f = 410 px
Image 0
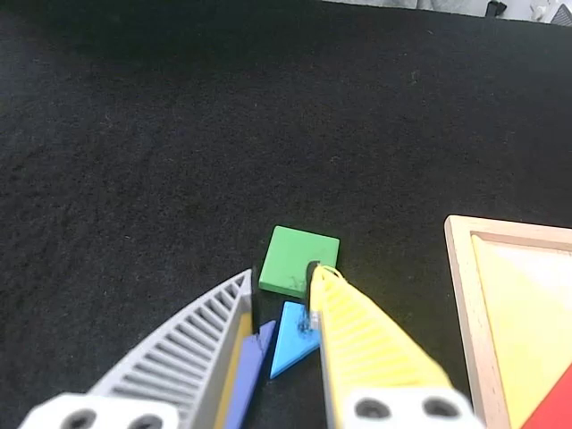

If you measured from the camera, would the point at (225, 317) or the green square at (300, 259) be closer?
The point at (225, 317).

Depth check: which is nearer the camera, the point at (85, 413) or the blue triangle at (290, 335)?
The point at (85, 413).

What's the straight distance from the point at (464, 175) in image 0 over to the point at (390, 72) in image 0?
4.2 inches.

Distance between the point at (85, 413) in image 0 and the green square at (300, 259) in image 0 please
5.4 inches.

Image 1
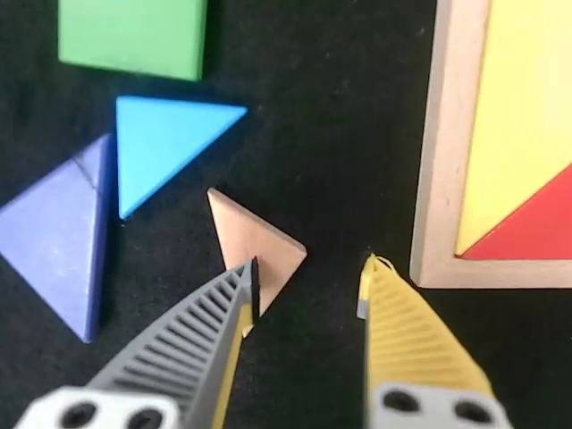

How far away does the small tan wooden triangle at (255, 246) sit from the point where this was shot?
4.7 inches.

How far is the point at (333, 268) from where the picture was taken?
5.1 inches.

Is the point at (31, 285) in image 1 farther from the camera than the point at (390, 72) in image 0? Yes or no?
No.

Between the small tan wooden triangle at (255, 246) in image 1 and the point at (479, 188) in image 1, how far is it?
2.7 inches.

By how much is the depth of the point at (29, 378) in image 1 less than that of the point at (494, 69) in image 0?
7.3 inches.

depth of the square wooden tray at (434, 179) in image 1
4.6 inches.

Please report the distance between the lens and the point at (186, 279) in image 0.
7.9 inches.

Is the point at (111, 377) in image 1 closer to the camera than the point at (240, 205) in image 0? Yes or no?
Yes.

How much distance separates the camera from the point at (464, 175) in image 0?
10.0 inches.

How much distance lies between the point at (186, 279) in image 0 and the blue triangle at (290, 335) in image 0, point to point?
2.3 inches.

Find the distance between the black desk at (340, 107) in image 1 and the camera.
4.6 inches.

